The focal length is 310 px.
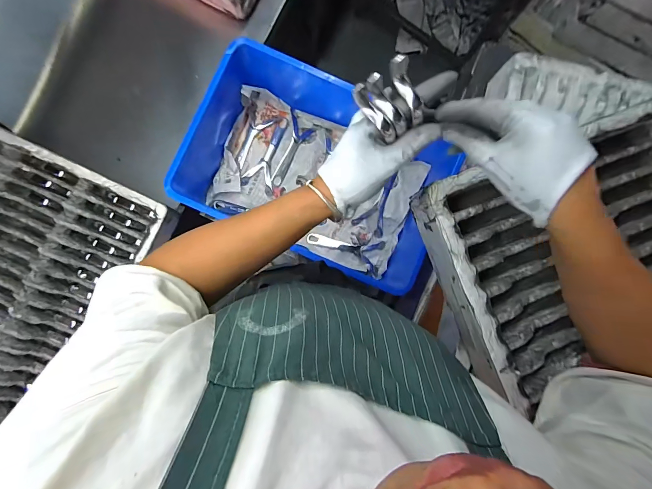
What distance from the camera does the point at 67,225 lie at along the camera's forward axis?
63.9cm

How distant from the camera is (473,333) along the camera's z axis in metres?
0.406

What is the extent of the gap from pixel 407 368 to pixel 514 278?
24.3 cm

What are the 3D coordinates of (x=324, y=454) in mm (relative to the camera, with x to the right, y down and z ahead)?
(-1, 121, 181)

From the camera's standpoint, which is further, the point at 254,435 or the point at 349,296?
the point at 349,296

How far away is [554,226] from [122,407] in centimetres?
32.8

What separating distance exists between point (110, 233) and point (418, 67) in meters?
1.358

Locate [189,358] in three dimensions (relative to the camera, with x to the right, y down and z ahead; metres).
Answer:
(-0.091, 0.077, 0.211)

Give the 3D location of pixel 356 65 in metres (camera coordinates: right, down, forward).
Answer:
(0.135, -0.792, 1.393)

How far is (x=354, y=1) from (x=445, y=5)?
380mm

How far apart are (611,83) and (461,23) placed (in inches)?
41.07

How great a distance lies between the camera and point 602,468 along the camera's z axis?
0.222 m

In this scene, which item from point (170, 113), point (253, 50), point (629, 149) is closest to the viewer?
point (629, 149)

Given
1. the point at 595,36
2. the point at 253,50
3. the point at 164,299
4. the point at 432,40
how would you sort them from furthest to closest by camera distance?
the point at 432,40, the point at 595,36, the point at 253,50, the point at 164,299

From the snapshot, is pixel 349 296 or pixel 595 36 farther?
pixel 595 36

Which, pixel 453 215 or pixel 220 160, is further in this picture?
pixel 220 160

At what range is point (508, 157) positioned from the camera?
0.807 feet

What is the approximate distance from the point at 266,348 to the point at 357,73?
1457 millimetres

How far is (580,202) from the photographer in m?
0.243

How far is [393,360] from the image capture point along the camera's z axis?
10.65 inches

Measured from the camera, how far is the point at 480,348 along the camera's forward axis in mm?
404

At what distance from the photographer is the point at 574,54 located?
1013mm

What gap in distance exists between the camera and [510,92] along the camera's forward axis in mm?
492
